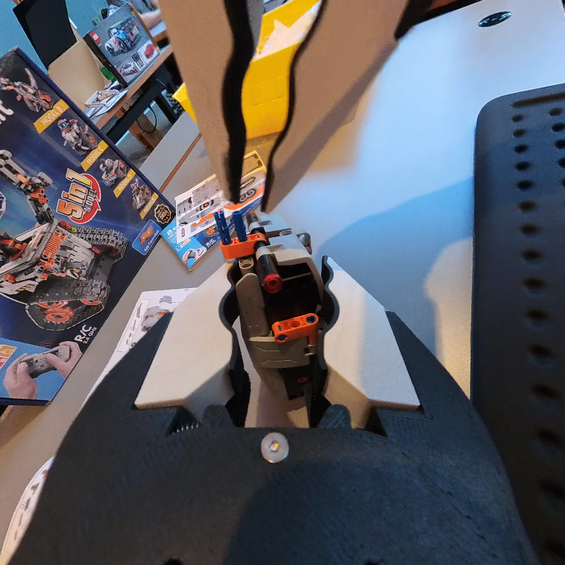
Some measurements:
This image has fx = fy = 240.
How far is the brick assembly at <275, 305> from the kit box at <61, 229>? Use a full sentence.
The segment joining the brick assembly at <275, 305> and the kit box at <61, 229> has a length of 312 mm.
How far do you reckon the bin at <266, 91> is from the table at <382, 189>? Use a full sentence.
The distance separating the bin at <266, 91> and the table at <382, 189> is roughly 243 mm.
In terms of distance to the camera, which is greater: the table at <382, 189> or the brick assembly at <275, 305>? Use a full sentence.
Between the brick assembly at <275, 305> and the table at <382, 189>, the one that lies farther from the camera is the table.
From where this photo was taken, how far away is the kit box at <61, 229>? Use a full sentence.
In this image, the depth of the kit box at <61, 229> is roughly 278 mm.
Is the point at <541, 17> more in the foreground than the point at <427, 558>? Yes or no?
no
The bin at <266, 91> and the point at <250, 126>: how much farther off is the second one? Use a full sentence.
The point at <250, 126> is farther from the camera than the bin at <266, 91> by 60 mm.
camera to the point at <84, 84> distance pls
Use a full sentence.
Measured from the camera, the point at <84, 84> is 1459 mm away.
